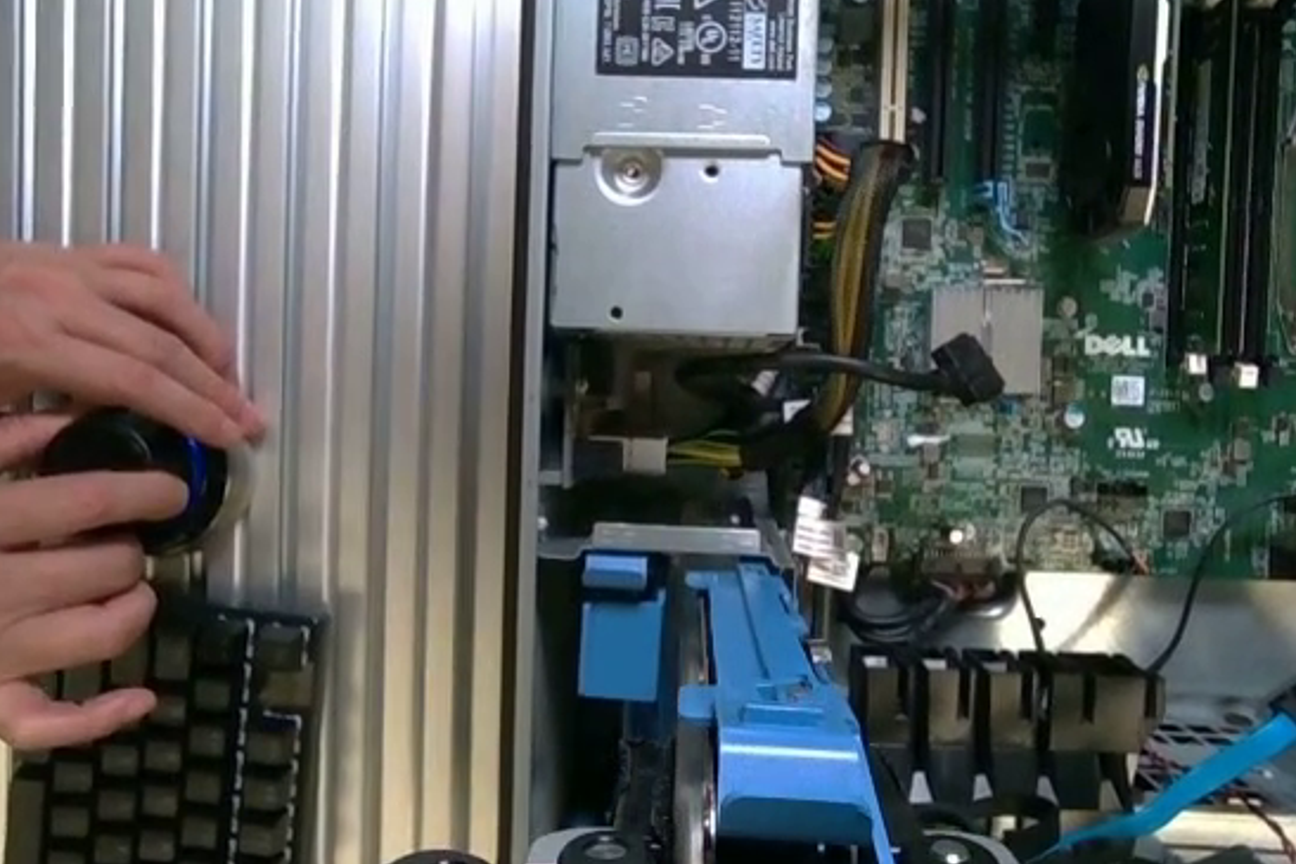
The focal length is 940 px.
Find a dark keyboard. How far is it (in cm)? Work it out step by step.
Pixel: (150, 836)
Edges: (14, 784), (302, 807)
Apparent span = √((302 − 14)² + (807 − 784)²) = 289 px
Actual span ≈ 12.1 cm
Depth = focal length × actual span / apparent span = 940 × 12.1 / 289 = 39.4 cm
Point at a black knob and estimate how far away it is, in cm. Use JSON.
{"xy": [107, 439], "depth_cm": 35.7}
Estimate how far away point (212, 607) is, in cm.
39.9
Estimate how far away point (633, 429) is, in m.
0.31
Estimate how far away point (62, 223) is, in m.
0.41
